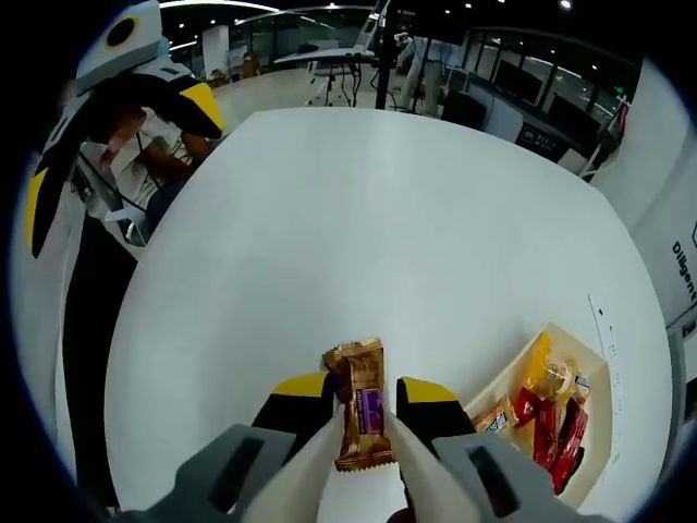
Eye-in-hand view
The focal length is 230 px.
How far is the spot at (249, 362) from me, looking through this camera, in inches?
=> 5.6 in
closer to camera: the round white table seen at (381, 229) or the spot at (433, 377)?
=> the spot at (433, 377)
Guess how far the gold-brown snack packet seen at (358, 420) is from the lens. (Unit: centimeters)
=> 10.7 cm
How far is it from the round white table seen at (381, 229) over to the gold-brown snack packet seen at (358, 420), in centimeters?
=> 16.6 cm
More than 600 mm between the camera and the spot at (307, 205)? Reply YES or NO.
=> NO
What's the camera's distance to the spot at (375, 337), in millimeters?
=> 160 mm
